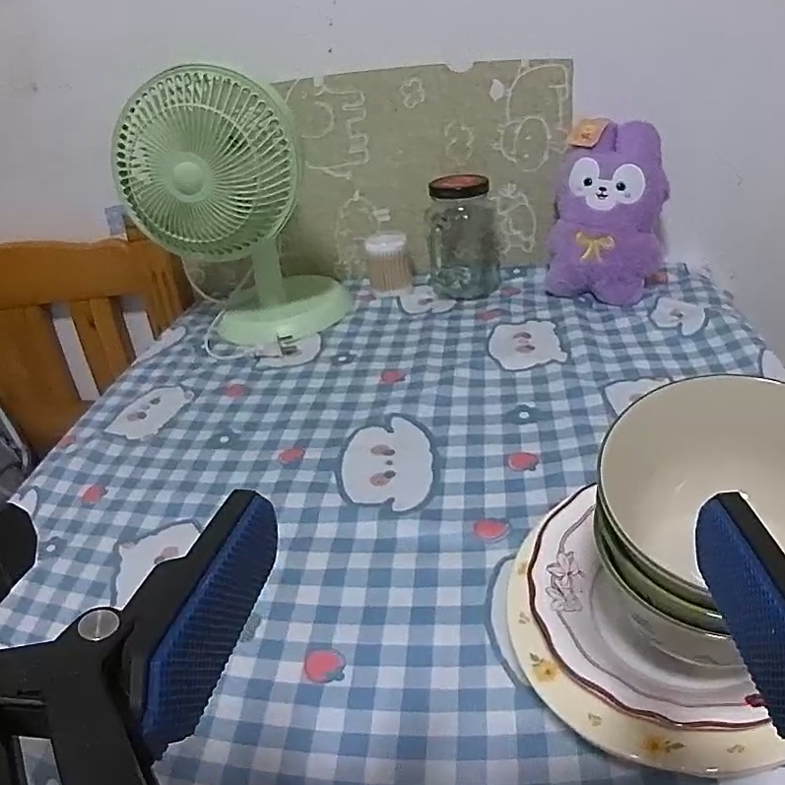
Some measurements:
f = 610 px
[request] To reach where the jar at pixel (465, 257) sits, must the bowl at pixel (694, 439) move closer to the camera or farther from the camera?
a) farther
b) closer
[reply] a)
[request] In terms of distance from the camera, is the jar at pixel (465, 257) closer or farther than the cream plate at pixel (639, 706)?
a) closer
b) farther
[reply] b)
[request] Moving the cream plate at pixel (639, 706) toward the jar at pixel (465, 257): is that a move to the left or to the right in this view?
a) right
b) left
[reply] b)
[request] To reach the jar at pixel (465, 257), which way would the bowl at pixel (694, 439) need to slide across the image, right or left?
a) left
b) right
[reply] a)
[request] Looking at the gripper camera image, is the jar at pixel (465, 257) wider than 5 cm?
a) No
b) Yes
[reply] b)
